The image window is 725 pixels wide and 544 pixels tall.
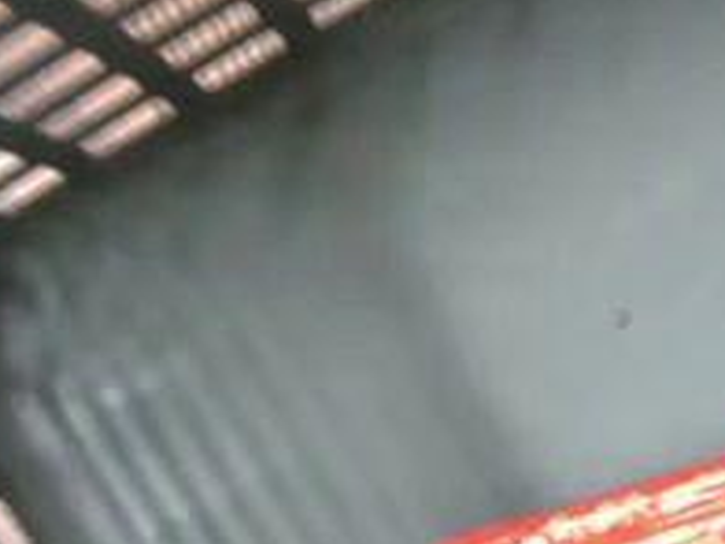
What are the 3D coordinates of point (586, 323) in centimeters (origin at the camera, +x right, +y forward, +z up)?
(6.8, 36.3, -1.6)

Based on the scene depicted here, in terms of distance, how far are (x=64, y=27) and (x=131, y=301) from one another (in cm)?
11.0

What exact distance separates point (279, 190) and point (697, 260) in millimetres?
128

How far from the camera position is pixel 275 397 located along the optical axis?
0.382 metres

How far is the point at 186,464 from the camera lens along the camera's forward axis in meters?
0.387

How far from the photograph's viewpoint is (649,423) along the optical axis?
0.358 m

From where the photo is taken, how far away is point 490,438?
36.9cm

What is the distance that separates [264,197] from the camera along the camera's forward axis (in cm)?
38.3

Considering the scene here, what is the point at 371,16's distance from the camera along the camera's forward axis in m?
0.375

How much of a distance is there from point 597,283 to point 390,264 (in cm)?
6.3

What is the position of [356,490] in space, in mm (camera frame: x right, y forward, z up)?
(-1, 377, -67)

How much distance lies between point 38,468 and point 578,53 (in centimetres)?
20.5

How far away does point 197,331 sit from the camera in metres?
0.387

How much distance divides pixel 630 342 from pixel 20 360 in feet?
0.600

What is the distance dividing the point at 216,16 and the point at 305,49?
50 millimetres

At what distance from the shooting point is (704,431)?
354mm

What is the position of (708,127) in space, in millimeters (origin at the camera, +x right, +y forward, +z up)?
(104, 354, 44)

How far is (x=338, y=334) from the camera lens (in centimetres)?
37.9
